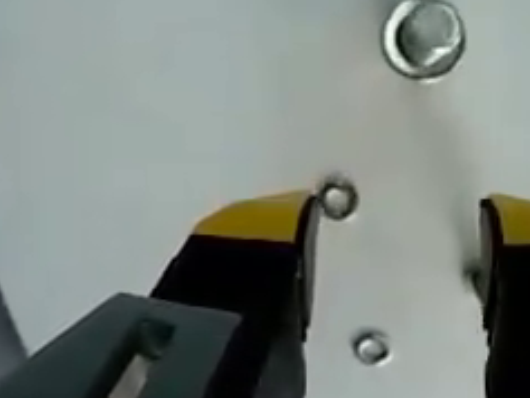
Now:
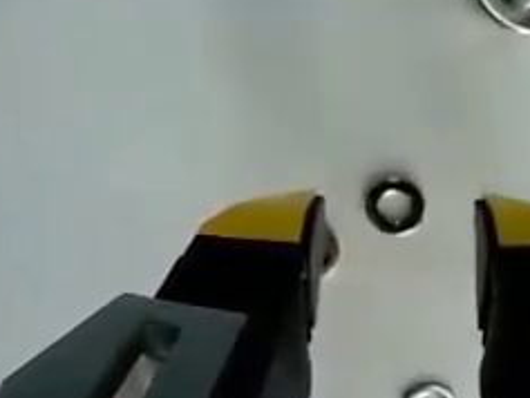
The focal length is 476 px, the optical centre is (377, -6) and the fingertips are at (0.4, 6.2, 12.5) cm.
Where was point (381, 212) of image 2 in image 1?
[327, 206]
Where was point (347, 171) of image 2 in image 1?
[309, 173]
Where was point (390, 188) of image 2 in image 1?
[333, 188]
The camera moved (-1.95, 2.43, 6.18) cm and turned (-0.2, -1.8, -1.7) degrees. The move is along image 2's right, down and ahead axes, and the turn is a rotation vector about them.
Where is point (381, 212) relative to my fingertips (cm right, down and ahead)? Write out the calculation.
In image 1: (327, 206)
Lens distortion: too large to triangulate
Depth by eye ≈ 14.4 cm
Right of the camera ≈ 0.1 cm
Down from the camera ≈ 7.1 cm
From the fingertips = (right, down, depth) - fingertips = (0.1, 7.1, 14.4) - (0.4, 6.2, 12.5) = (-0.3, 0.9, 1.9) cm
Between the fingers? no
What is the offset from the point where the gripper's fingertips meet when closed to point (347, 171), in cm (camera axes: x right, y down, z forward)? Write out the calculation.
In image 1: (309, 173)
Lens distortion: too large to triangulate
Depth by eye ≈ 14.7 cm
Right of the camera ≈ -1.0 cm
Down from the camera ≈ 5.7 cm
From the fingertips = (right, down, depth) - fingertips = (-1.0, 5.7, 14.7) - (0.4, 6.2, 12.5) = (-1.4, -0.5, 2.2) cm
Between the fingers? no
